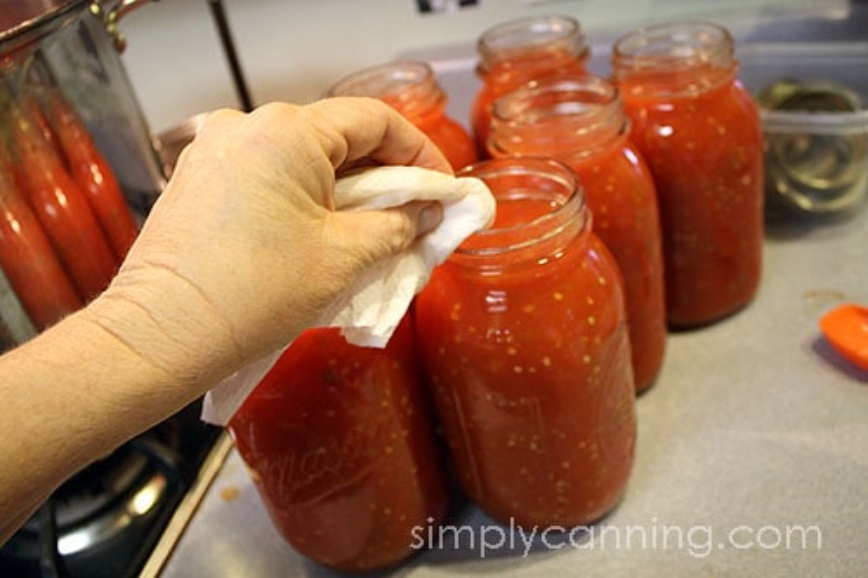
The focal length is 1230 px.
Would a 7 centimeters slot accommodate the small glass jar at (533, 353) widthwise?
nope

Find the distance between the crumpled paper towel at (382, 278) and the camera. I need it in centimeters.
around 48.9 centimeters

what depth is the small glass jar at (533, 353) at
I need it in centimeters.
around 52.5 centimeters

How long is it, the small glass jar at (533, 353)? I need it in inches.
around 6.4 inches

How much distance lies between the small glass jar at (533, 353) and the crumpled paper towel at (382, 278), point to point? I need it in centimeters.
around 7.9 centimeters

